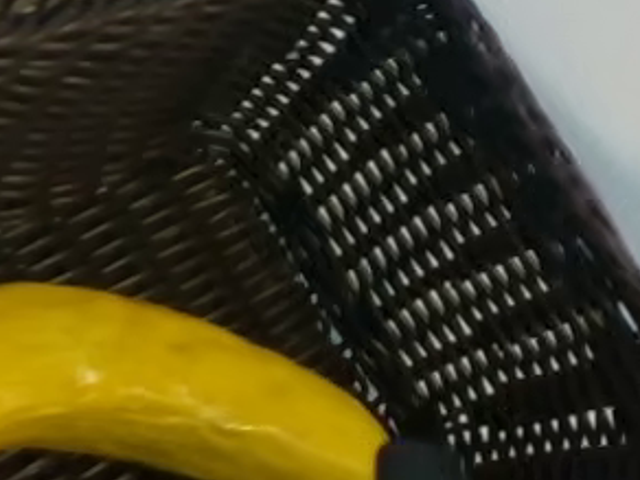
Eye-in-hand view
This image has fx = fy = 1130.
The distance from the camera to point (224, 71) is 27.1cm.
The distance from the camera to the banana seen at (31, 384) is 21.5cm.
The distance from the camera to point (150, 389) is 22.9cm.
